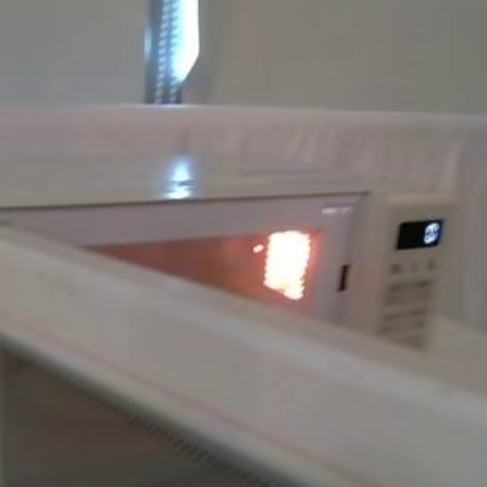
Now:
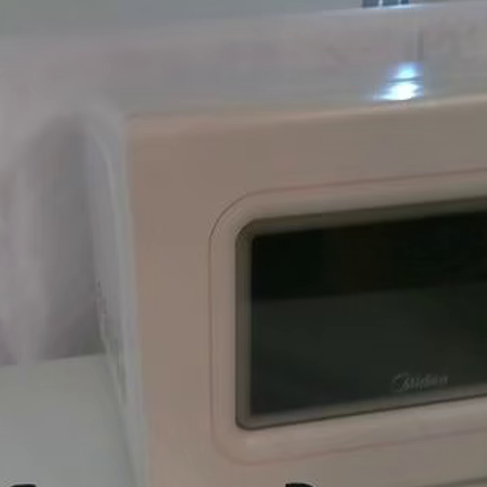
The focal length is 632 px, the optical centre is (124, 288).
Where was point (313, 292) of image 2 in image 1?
hidden
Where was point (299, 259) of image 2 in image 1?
hidden
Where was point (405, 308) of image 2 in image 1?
hidden
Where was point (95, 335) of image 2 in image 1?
out of view
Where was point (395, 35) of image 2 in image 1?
[164, 130]
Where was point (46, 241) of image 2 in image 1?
out of view
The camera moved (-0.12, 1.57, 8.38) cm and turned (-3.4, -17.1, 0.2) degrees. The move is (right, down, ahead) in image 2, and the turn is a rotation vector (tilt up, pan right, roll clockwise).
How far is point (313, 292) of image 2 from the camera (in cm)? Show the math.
In image 1: hidden, so can't triangulate
Depth: about 33.4 cm
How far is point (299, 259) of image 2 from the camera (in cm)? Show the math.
In image 1: hidden, so can't triangulate
Depth: about 32.5 cm
